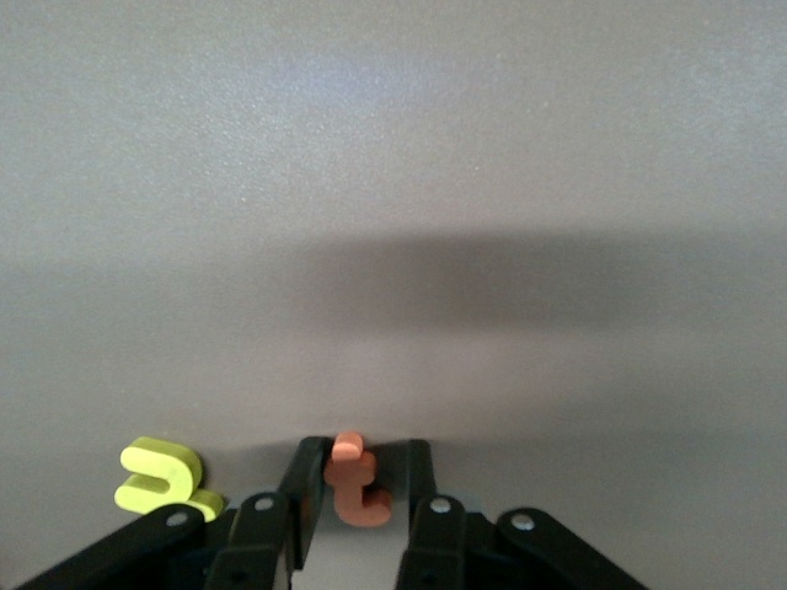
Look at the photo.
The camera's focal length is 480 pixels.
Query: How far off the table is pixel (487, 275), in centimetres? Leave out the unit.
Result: 0.0
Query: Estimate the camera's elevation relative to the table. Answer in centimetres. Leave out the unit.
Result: 14.4
